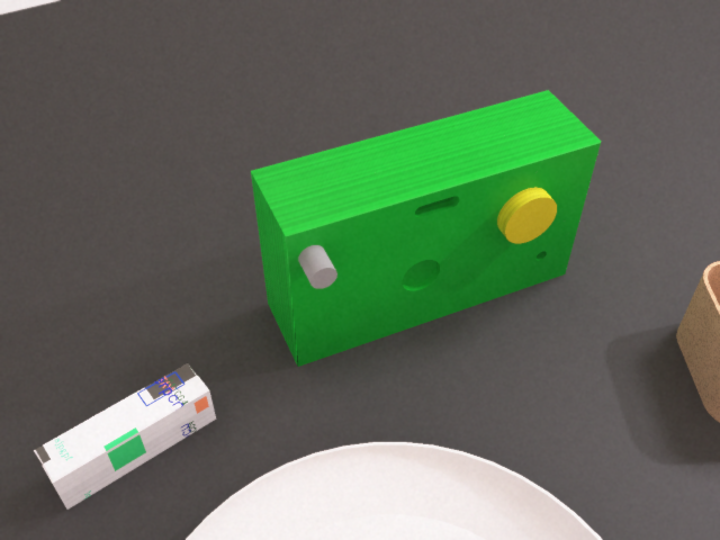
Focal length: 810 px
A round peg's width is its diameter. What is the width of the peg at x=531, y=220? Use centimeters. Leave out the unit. 3.0
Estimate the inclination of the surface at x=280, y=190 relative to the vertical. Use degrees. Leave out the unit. 90
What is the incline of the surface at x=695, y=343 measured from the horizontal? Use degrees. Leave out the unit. 90
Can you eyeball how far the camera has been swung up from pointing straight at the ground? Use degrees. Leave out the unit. 43
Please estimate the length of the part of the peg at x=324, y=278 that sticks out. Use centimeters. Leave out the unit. 1.5
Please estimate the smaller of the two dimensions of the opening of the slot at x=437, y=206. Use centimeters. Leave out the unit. 0.7
